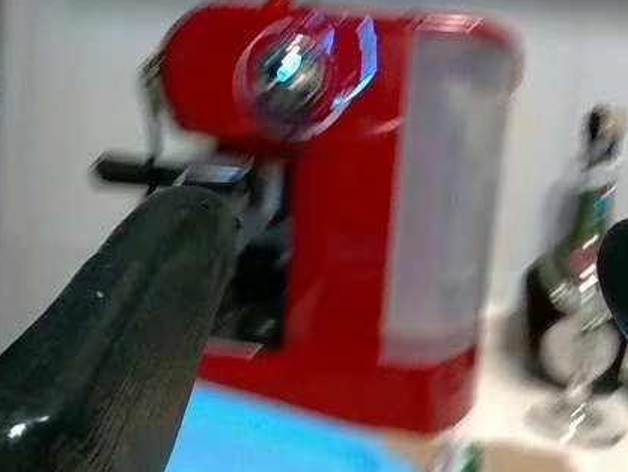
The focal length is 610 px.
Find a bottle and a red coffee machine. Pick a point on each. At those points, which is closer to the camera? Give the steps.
Bottle: pixel (562, 278), depth ≈ 45.5 cm
Red coffee machine: pixel (354, 122), depth ≈ 38.8 cm
Compare the depths: 38.8 < 45.5
Closer: red coffee machine
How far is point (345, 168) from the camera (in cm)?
39.0
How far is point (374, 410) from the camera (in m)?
0.40
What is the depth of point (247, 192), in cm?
46.9
